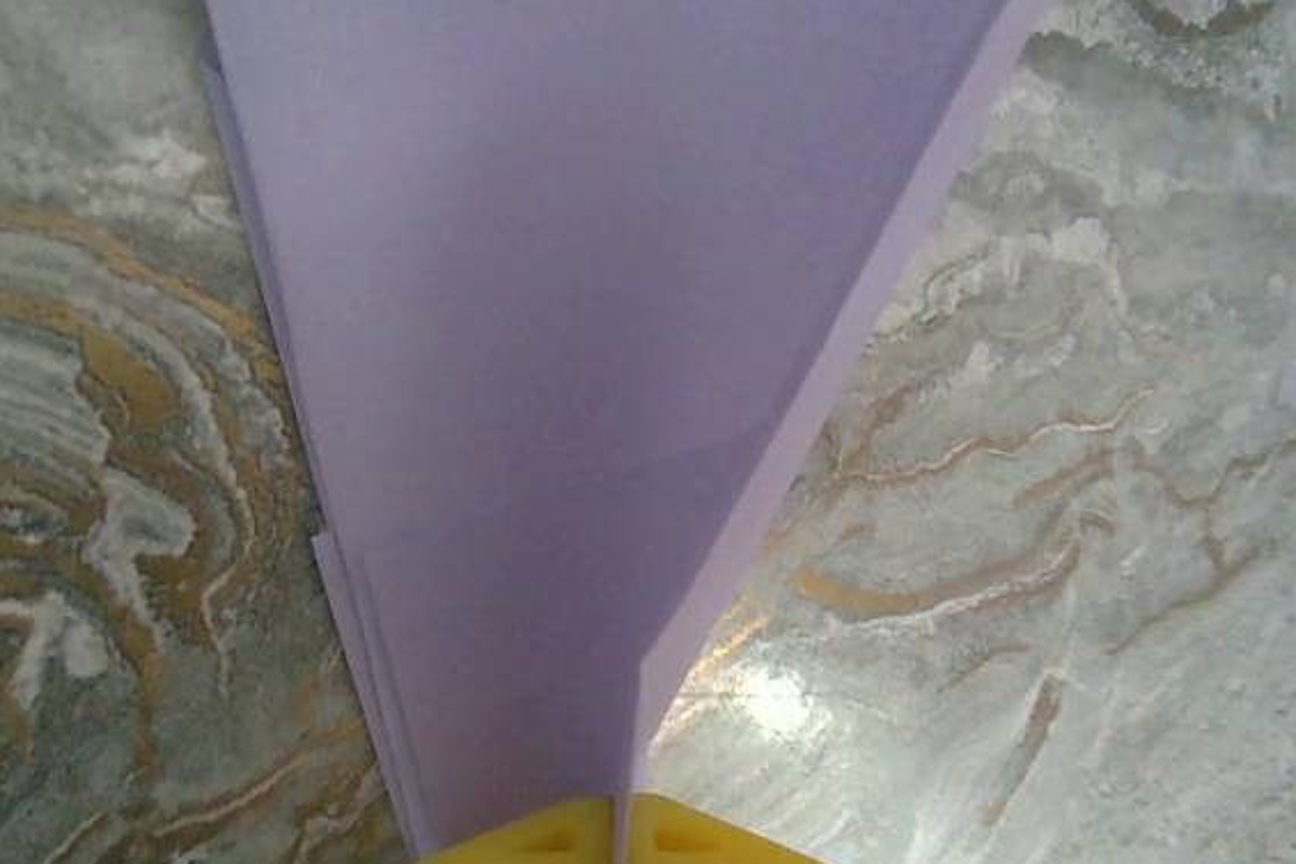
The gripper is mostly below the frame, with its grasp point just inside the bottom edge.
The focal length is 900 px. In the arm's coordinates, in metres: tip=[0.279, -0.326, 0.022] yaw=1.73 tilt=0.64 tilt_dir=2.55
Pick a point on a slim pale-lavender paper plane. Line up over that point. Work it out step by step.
Slim pale-lavender paper plane: pixel (588, 221)
Spot straight below the gripper: (584, 830)
Gap right in the image ≈ 0.002 m
Gap up in the image ≈ 0.068 m
Image right, in the arm's axes = (cos(yaw), sin(yaw)) = (cos(1.73), sin(1.73)) = (-0.159, 0.987)
Image up, in the arm's axes = (-sin(yaw), cos(yaw)) = (-0.987, -0.159)
Move = gap right × image right + gap up × image up = 0.002 × (-0.159, 0.987) + 0.068 × (-0.987, -0.159) = (-0.067, -0.009) m
Target = tip + move = (0.279, -0.326) + (-0.067, -0.009) = (0.212, -0.335) m
Distance to move = √((-0.067)² + (-0.009)²) = 0.068 m
Lined up before the move (within 0.02 m)? 0.068 ≥ 0.02, so no
